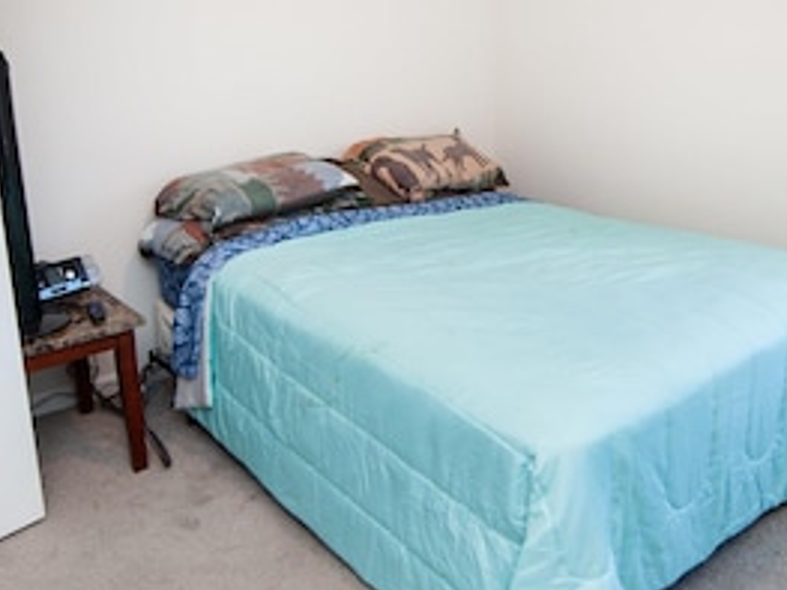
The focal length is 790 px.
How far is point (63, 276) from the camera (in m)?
2.45
